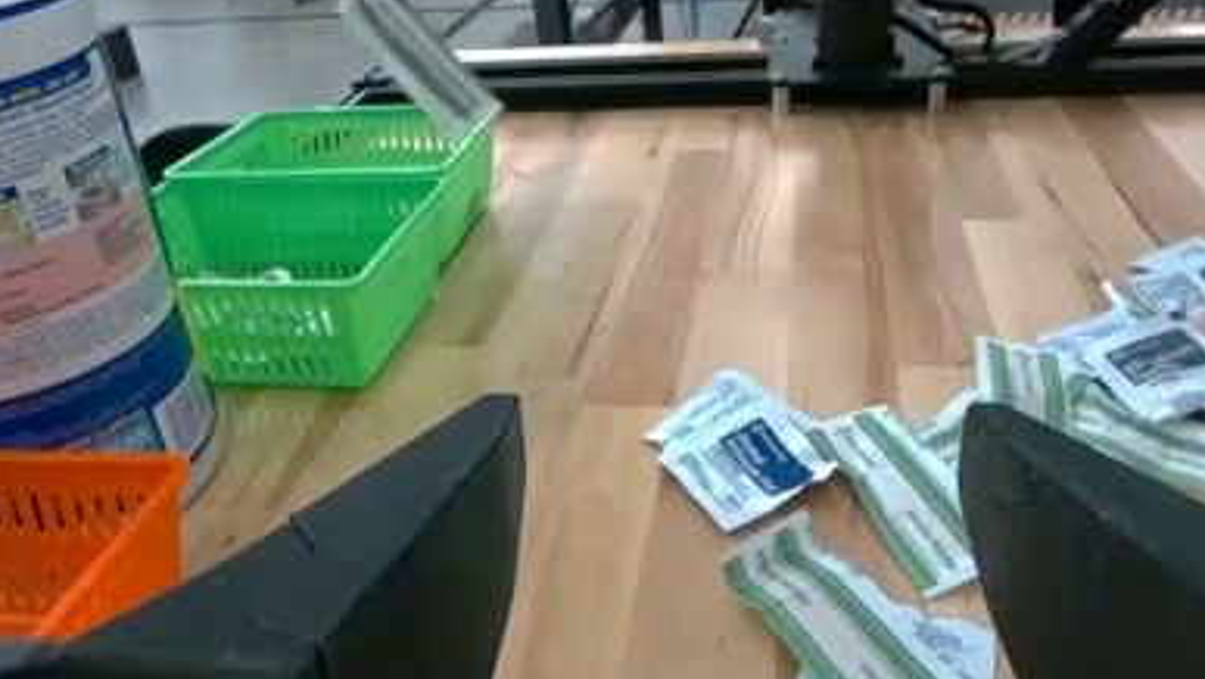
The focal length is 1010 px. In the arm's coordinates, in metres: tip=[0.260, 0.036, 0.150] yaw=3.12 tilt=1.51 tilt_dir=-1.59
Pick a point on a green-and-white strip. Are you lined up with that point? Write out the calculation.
Green-and-white strip: at (820, 602)
Spot straight below the gripper: below the picture
Gap right in the picture ≈ 0.023 m
Gap up in the picture ≈ 0.150 m
Picture right, in the arm's axes = (cos(yaw), sin(yaw)) = (cos(3.12), sin(3.12)) = (-1.000, 0.022)
Picture up, in the arm's axes = (-sin(yaw), cos(yaw)) = (-0.022, -1.000)
Move = gap right × picture right + gap up × picture up = 0.023 × (-1.000, 0.022) + 0.150 × (-0.022, -1.000) = (-0.026, -0.149) m
New position = tip + move = (0.260, 0.036) + (-0.026, -0.149) = (0.234, -0.113) m
Distance to move = √((-0.026)² + (-0.149)²) = 0.151 m
Lined up (within 0.02 m)? 0.151 ≥ 0.02, so no
